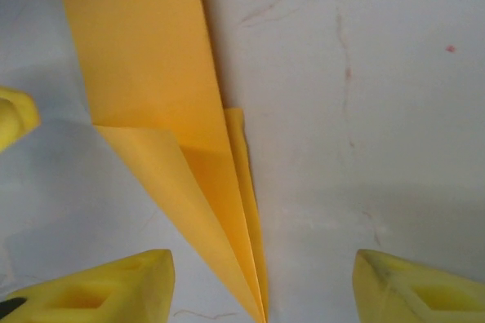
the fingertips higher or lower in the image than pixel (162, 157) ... lower
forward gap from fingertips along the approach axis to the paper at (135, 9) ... 8.6cm
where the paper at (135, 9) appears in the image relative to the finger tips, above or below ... above
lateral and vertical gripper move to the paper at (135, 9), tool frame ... 5.8cm to the left / 6.5cm up
